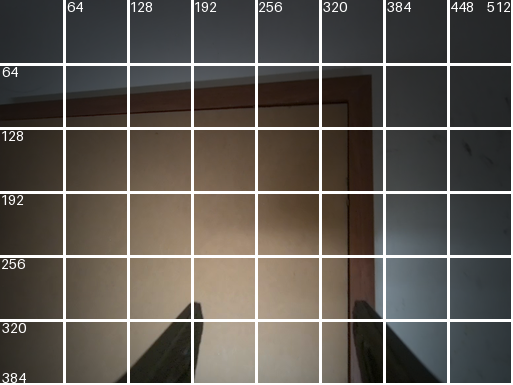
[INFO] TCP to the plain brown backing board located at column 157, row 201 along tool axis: 9 cm
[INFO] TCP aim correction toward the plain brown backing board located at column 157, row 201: 9 cm to the left, 0 cm up
